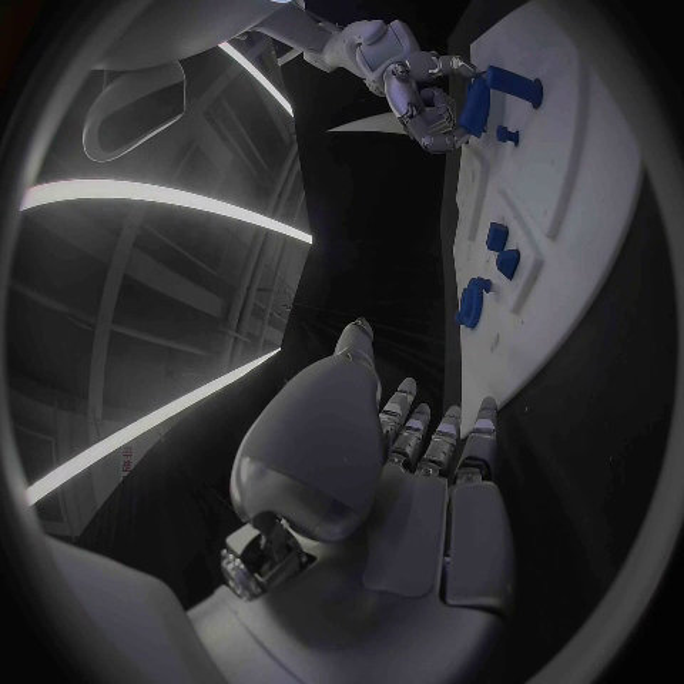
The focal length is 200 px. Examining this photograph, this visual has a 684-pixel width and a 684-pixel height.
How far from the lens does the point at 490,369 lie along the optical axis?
138 millimetres

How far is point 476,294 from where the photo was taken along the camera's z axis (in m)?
0.167

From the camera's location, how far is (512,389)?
101 mm

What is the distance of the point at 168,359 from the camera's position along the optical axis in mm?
1728

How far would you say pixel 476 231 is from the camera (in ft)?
0.620

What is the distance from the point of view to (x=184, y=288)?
1.640 m
